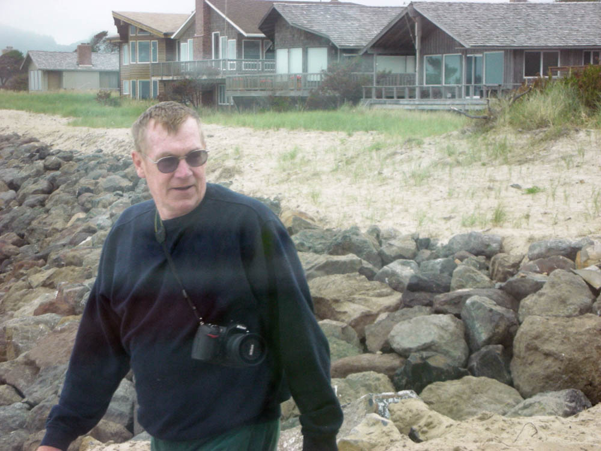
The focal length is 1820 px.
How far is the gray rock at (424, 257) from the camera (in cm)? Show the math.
Opposite edges: (414, 260), (431, 250)
Real size ≈ 18.4 cm
Size in the image = √((431 - 414)² + (260 - 250)²) = 20 px
Depth = focal length × real size / size in the image = 1820 × 18.4 / 20 = 1674.4 cm
